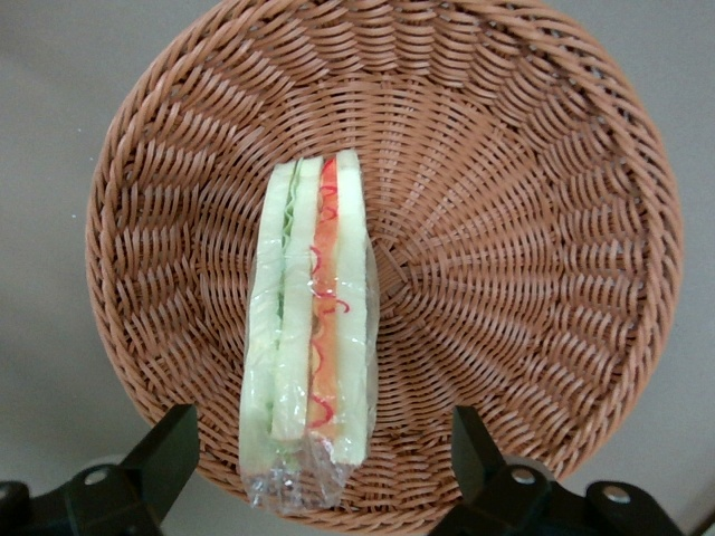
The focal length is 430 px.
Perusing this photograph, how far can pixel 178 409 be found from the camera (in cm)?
14.0

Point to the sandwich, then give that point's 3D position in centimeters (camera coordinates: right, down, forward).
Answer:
[311, 336], at (-2.0, 2.5, 17.3)

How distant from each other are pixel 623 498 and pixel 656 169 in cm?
15.5

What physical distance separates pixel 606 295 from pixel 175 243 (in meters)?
0.239

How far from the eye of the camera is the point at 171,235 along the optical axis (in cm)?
24.7

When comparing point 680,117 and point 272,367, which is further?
point 680,117

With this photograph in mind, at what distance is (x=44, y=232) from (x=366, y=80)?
0.736 ft

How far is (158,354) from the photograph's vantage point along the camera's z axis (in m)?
0.246

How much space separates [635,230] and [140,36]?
0.932ft

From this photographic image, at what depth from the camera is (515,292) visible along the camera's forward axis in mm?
249

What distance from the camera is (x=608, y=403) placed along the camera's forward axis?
21.7 centimetres

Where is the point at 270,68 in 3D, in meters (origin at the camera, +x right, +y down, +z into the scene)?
(-0.045, -0.104, 0.217)

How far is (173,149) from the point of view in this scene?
22.3cm

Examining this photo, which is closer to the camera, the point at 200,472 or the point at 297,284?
the point at 297,284

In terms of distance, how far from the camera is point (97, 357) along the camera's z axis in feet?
0.967

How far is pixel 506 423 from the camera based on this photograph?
25.6 centimetres

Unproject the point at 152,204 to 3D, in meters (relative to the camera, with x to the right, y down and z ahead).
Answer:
(-0.112, -0.037, 0.232)

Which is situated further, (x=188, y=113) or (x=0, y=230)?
(x=0, y=230)
